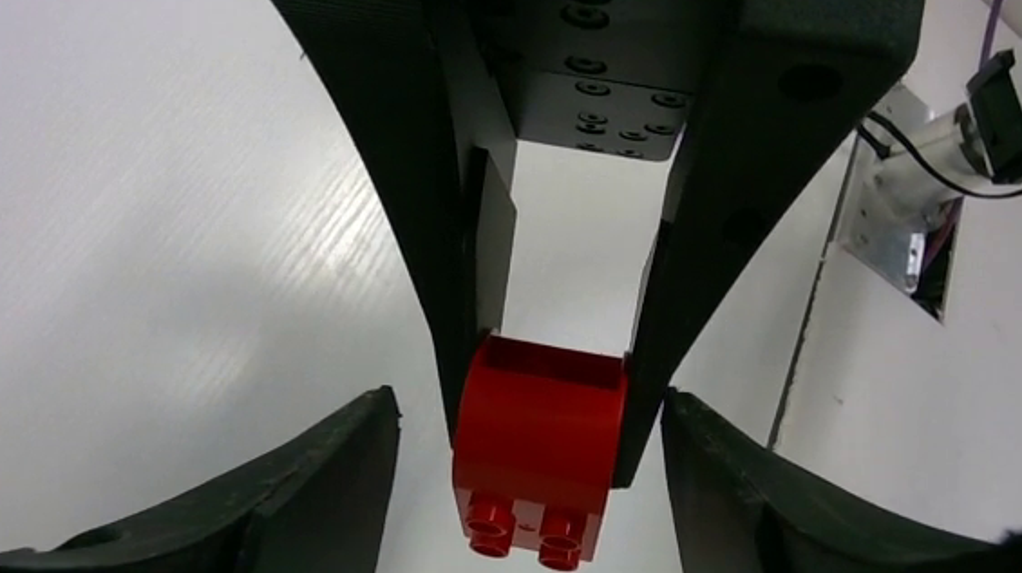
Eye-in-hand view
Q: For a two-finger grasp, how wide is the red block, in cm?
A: 3.1 cm
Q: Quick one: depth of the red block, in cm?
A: 14.2 cm
